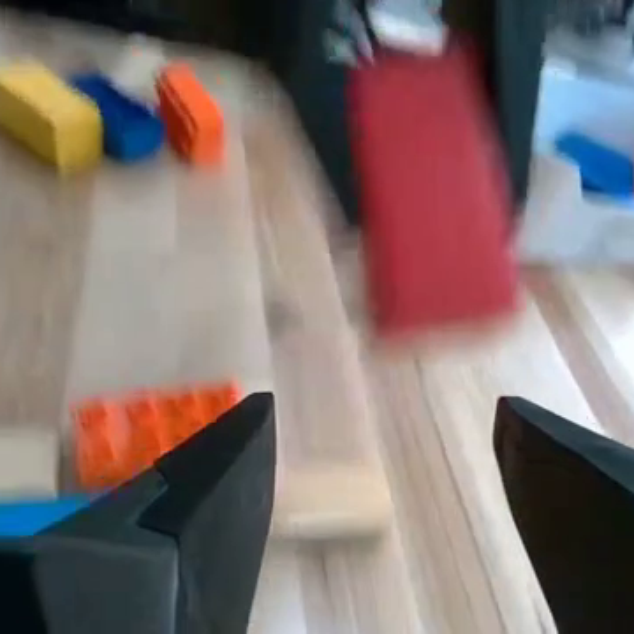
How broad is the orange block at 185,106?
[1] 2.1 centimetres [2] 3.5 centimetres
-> [2]
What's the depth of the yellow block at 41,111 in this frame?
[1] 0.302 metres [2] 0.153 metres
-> [1]
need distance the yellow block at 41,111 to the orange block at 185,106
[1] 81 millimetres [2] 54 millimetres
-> [1]
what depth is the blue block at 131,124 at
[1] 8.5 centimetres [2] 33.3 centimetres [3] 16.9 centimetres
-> [2]
